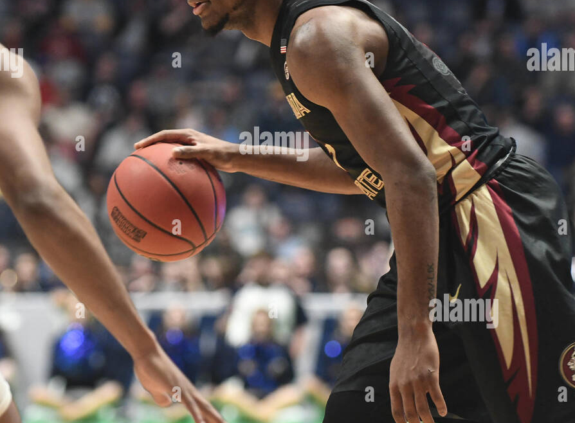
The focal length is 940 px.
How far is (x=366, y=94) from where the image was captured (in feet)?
8.49

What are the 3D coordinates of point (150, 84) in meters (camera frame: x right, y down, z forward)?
(-1.56, -1.45, 10.66)

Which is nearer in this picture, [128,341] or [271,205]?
[128,341]

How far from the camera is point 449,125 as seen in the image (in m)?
2.90

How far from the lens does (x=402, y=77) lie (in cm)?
288

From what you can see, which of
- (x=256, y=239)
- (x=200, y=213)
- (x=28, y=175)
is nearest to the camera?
(x=28, y=175)

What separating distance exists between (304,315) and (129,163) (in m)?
4.35

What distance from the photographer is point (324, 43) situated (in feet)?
8.72

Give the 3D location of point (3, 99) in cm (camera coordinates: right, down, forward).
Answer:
(-70, -28, 231)

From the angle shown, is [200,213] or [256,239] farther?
[256,239]

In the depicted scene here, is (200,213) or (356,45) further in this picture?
(200,213)

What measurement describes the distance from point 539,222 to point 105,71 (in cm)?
858

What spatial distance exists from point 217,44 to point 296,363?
16.1ft

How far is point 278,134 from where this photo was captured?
945cm

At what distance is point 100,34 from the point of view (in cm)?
1159

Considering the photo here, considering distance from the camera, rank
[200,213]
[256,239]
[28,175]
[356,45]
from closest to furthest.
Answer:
1. [28,175]
2. [356,45]
3. [200,213]
4. [256,239]

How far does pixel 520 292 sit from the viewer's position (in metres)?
2.81

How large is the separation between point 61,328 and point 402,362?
5600 mm

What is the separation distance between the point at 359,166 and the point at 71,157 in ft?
24.4

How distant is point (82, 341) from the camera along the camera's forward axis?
759 cm

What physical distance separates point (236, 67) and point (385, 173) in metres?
8.46

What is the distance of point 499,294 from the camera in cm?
280

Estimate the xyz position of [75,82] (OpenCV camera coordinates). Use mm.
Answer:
(-2459, -1496, 10837)
